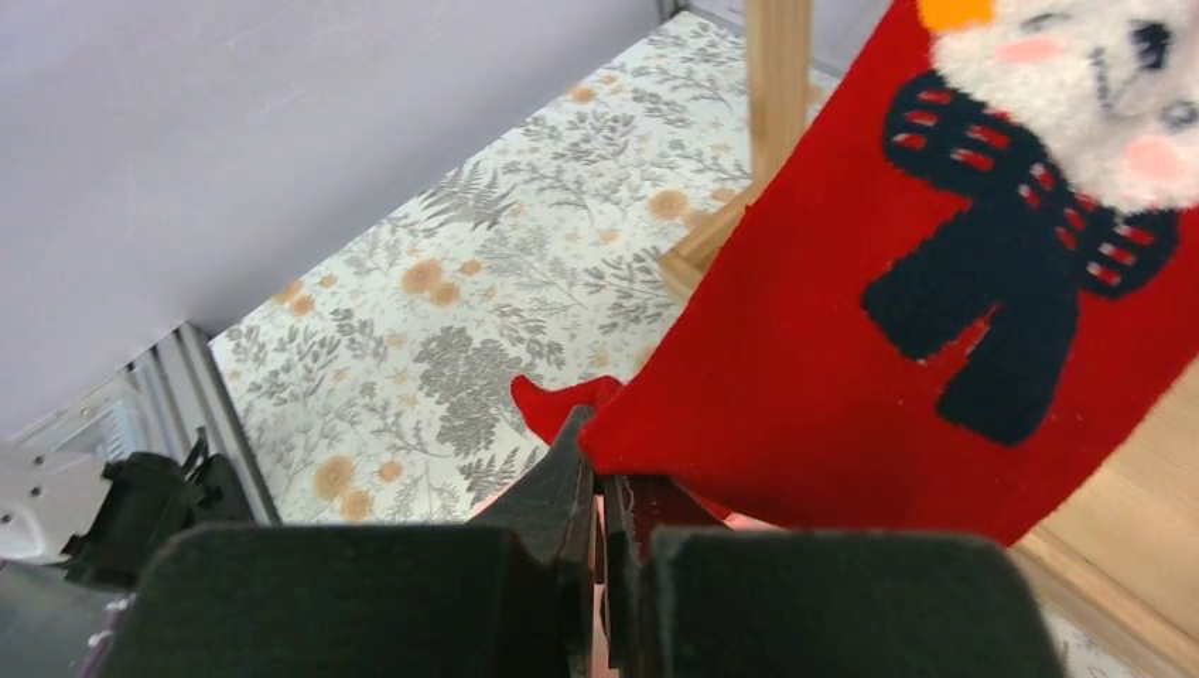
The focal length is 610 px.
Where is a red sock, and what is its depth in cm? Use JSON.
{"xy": [931, 342], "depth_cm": 10.0}
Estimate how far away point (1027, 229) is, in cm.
9.5
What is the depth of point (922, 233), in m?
0.098
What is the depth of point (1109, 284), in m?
0.096
